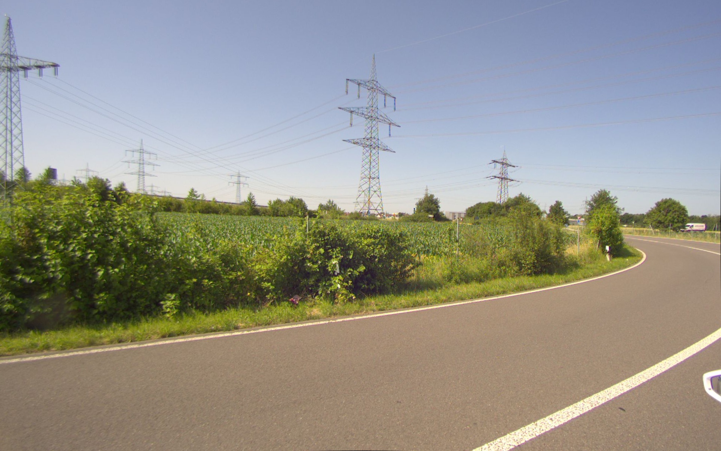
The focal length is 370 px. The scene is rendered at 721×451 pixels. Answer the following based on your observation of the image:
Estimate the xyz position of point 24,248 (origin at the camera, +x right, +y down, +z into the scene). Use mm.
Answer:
(-5296, 306, 5772)

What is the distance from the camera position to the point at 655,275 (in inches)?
518

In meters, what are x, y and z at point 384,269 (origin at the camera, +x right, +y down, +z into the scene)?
(0.57, 1.05, 9.83)

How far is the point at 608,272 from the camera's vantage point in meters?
14.5

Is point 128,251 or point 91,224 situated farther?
point 128,251

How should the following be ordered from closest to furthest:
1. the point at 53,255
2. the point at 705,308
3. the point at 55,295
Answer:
the point at 53,255, the point at 55,295, the point at 705,308

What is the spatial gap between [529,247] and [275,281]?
31.9ft

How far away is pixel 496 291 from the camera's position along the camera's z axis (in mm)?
9918

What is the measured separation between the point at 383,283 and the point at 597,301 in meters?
4.90

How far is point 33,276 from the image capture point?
5.64 m

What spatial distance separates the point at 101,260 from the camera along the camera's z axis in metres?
6.42

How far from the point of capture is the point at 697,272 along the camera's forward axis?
1391 cm

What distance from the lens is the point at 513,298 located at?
8.62 meters

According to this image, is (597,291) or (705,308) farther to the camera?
(597,291)

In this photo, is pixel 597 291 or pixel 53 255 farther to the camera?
pixel 597 291

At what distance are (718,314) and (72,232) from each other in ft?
38.9

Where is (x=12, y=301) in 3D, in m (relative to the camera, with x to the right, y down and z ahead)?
(-5.29, 1.06, 5.57)

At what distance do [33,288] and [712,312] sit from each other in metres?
12.3

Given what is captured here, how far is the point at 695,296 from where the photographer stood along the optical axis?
888 cm

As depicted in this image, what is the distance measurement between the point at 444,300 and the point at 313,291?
3.00 m

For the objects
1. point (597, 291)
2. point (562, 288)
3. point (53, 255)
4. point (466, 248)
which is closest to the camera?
point (53, 255)

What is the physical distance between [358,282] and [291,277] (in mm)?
1560

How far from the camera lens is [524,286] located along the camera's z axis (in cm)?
1078
